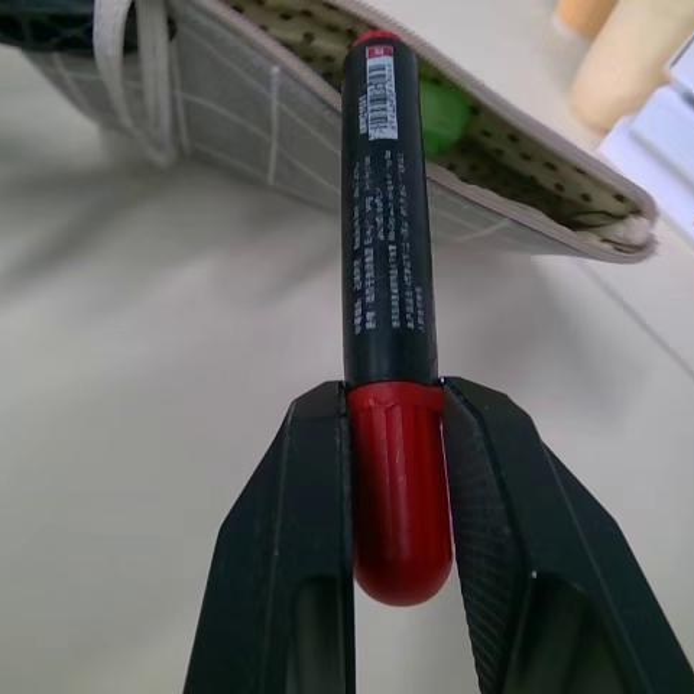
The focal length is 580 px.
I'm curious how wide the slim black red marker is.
Approx. 1.5 cm
